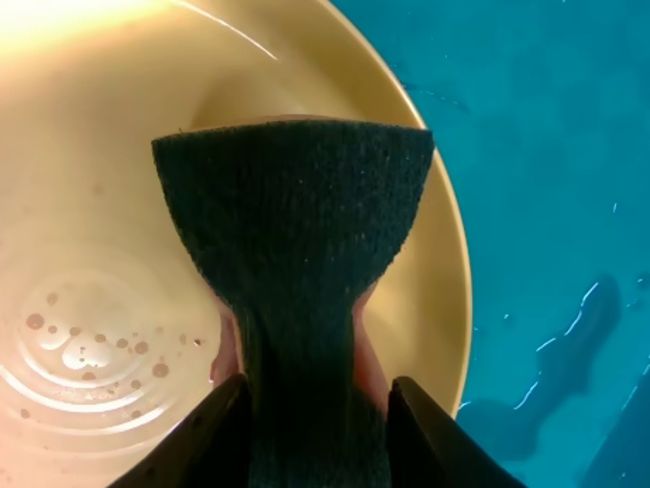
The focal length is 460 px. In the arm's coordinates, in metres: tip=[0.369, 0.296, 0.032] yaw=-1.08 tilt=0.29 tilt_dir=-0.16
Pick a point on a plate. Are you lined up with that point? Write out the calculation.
Plate: pixel (44, 318)
Spot straight below the gripper: (316, 400)
Gap right in the picture ≈ -0.064 m
Gap up in the picture ≈ 0.009 m
Picture right, in the arm's axes = (cos(yaw), sin(yaw)) = (cos(-1.08), sin(-1.08)) = (0.471, -0.882)
Picture up, in the arm's axes = (-sin(yaw), cos(yaw)) = (0.882, 0.471)
Move = gap right × picture right + gap up × picture up = -0.064 × (0.471, -0.882) + 0.009 × (0.882, 0.471) = (-0.022, 0.061) m
New position = tip + move = (0.369, 0.296) + (-0.022, 0.061) = (0.347, 0.357) m
Length of the move = √((-0.022)² + 0.061²) = 0.065 m
Lined up (within 0.02 m)? 0.065 ≥ 0.02, so no
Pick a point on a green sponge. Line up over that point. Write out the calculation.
Green sponge: pixel (295, 192)
Spot straight below the gripper: (316, 400)
Gap right in the picture ≈ -0.006 m
Gap up in the picture ≈ 0.045 m
Picture right, in the arm's axes = (cos(yaw), sin(yaw)) = (cos(-1.08), sin(-1.08)) = (0.471, -0.882)
Picture up, in the arm's axes = (-sin(yaw), cos(yaw)) = (0.882, 0.471)
Move = gap right × picture right + gap up × picture up = -0.006 × (0.471, -0.882) + 0.045 × (0.882, 0.471) = (0.037, 0.026) m
New position = tip + move = (0.369, 0.296) + (0.037, 0.026) = (0.406, 0.322) m
Length of the move = √(0.037² + 0.026²) = 0.045 m
Lined up already (within 0.02 m)? 0.045 ≥ 0.02, so no
